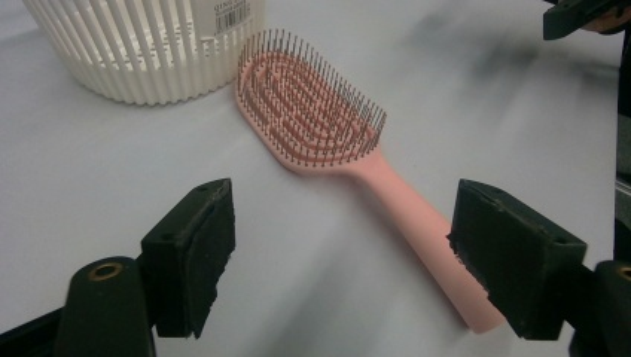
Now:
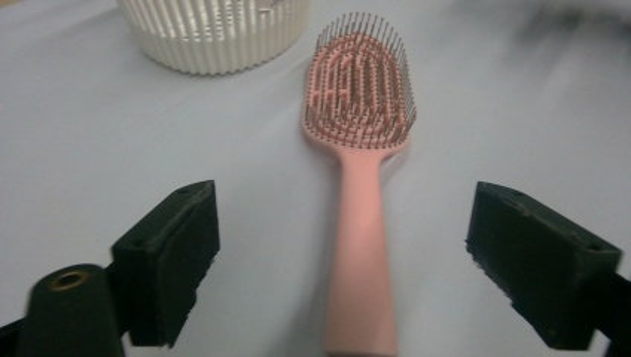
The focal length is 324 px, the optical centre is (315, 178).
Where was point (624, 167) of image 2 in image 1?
[582, 206]
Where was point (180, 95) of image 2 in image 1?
[112, 128]
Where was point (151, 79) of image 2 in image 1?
[79, 109]
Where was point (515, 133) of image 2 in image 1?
[475, 170]
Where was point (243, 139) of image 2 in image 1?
[179, 178]
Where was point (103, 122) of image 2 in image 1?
[13, 159]
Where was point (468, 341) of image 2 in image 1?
out of view
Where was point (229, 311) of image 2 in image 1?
out of view
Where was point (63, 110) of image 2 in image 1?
out of view
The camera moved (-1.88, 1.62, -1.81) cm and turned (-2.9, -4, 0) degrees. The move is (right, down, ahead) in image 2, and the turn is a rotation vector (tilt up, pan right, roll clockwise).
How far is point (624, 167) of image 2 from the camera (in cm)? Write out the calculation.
In image 1: (582, 206)
Lens distortion: small
Corrected for the turn = (582, 206) rotated by (2.9, 4, 0) degrees = (621, 191)
Disparity in y = 191 - 167 = 24 px
Pixels from centre = 191 - 178 = 13 px
Depth = (focal length × move down - pixels from centre × move ahead) / disparity = (324 × 1.62 - 13 × (-1.81)) / 24 = (524.88 - (-23.53)) / 24 = 548.41 / 24 = 22.9 cm
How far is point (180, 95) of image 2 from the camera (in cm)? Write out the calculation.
In image 1: (112, 128)
Lens distortion: small
Corrected for the turn = (112, 128) rotated by (2.9, 4, 0) degrees = (141, 113)
Disparity in x = 141 - 180 = -39 px
Pixels from centre = 141 - 315 = -174 px
Depth = (focal length × move right - pixels from centre × move ahead) / disparity = (324 × (-1.88) - (-174) × (-1.81)) / (-39) = (-609.12 - 314.94) / (-39) = -924.06 / (-39) = 23.7 cm
